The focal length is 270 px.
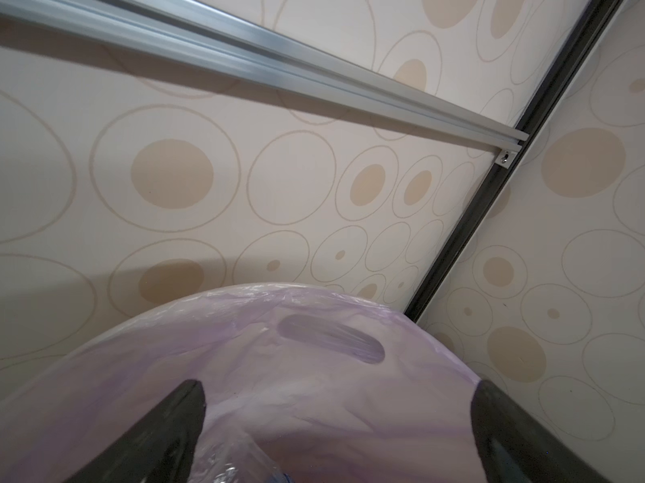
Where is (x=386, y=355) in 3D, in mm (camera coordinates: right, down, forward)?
(51, 83, 208)

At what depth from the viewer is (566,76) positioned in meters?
0.41

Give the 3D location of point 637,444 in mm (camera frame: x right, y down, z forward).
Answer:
(499, 300, 398)

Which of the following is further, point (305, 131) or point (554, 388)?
point (554, 388)

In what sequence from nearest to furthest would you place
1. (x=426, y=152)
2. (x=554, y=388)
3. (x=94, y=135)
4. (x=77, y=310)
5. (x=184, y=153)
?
(x=94, y=135) < (x=184, y=153) < (x=77, y=310) < (x=426, y=152) < (x=554, y=388)

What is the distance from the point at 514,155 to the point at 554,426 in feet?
1.58

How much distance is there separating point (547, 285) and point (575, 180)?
0.579 ft

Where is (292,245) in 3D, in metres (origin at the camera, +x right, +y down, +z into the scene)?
(-0.037, 0.005, 0.346)

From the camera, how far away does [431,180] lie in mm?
427

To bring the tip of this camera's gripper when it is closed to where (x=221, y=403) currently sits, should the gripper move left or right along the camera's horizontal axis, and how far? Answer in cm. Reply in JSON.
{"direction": "left", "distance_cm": 8.4}

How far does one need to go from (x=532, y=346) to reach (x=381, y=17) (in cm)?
58.2

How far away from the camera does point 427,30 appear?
26.6 cm

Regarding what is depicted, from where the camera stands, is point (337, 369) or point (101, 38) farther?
point (337, 369)

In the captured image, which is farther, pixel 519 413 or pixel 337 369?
pixel 337 369

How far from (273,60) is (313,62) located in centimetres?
2.9

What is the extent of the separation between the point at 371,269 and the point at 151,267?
0.34m

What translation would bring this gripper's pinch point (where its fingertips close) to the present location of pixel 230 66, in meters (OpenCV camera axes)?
(-0.061, -0.152, 0.076)

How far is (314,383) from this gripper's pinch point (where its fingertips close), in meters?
0.16

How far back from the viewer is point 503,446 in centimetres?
7.5

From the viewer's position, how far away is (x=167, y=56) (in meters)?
0.15

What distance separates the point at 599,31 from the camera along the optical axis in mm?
381

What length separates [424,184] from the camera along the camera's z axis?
0.42 meters

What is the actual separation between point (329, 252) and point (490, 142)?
288mm

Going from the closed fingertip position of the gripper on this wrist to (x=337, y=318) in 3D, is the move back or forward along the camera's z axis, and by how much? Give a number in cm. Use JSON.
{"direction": "forward", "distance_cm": 11.1}

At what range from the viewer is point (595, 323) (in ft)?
1.40

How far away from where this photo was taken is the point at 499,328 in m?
0.55

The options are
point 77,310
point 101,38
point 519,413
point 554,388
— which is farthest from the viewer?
point 554,388
